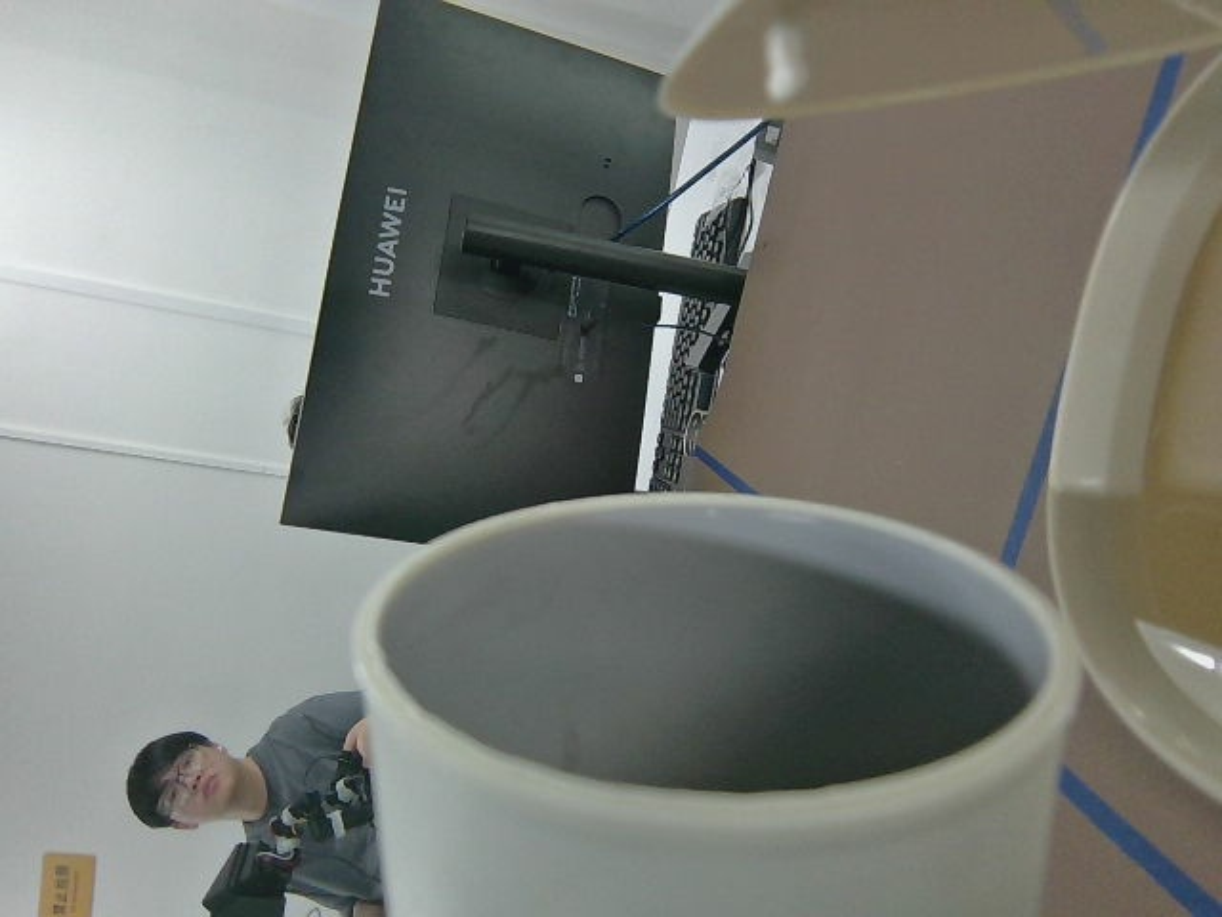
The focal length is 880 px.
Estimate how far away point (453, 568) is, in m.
0.132
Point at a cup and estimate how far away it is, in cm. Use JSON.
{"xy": [652, 705], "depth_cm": 14.6}
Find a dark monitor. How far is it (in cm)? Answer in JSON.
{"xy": [478, 383], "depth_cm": 82.4}
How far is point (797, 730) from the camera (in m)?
0.145
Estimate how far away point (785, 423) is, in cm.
62.4
